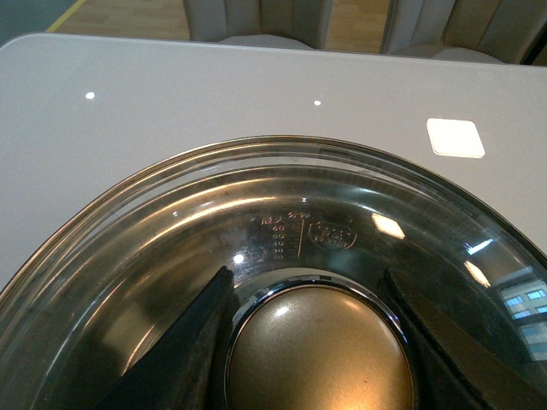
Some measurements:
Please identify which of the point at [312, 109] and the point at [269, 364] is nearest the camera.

The point at [269, 364].

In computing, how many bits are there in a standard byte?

Eight bits

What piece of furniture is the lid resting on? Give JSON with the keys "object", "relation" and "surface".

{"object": "lid", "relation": "on", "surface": "table"}

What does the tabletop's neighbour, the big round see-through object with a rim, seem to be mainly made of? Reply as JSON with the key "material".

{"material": "glass"}

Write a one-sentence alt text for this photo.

A close-up of a round, transparent pot lid with a shiny bronze knob, on a pale table with chairs behind it.

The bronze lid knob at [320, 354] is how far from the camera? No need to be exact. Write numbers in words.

Eight centimetres.

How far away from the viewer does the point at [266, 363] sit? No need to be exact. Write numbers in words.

Seven centimetres.

